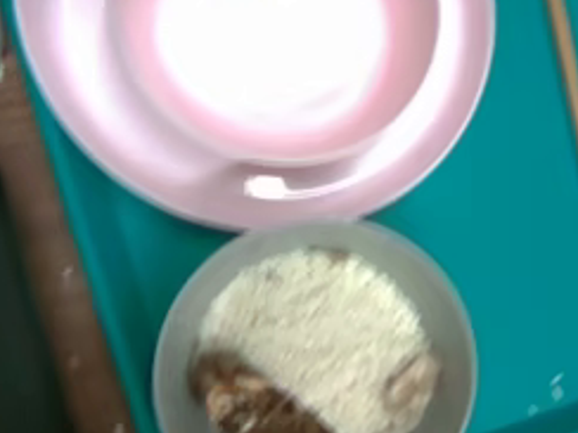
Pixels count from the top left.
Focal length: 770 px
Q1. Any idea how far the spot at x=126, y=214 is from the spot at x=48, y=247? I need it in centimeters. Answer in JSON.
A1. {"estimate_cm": 3.3}

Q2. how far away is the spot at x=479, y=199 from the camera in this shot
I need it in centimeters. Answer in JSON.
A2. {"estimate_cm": 34.8}

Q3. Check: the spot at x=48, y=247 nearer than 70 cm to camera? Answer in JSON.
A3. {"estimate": true}

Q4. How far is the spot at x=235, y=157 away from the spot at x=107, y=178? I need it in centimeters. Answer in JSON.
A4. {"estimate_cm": 6.0}

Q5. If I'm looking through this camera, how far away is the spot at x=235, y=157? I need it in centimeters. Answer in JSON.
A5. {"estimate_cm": 31.1}

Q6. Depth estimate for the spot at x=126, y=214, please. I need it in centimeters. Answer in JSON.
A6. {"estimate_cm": 33.9}

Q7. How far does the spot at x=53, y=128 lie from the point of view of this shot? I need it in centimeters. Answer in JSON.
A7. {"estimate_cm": 32.9}

